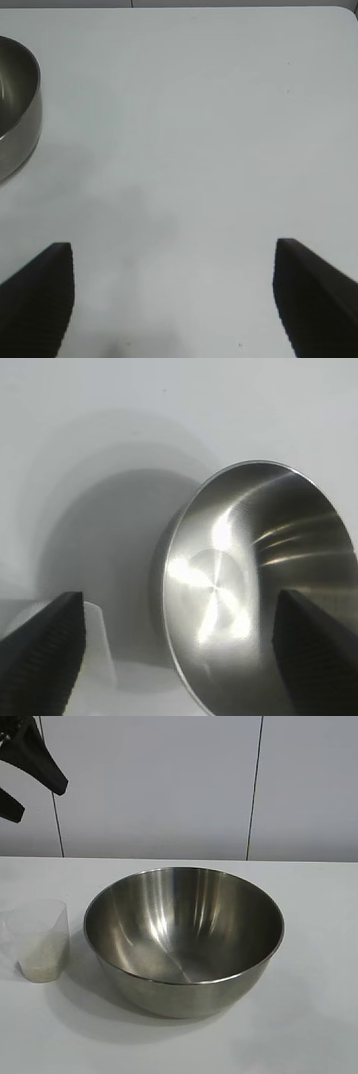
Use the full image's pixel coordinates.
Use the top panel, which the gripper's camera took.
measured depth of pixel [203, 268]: 31.8 cm
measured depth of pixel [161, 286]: 30.8 cm
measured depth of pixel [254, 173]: 37.6 cm
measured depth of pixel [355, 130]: 41.3 cm
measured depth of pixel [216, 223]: 34.2 cm
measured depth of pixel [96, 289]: 30.8 cm
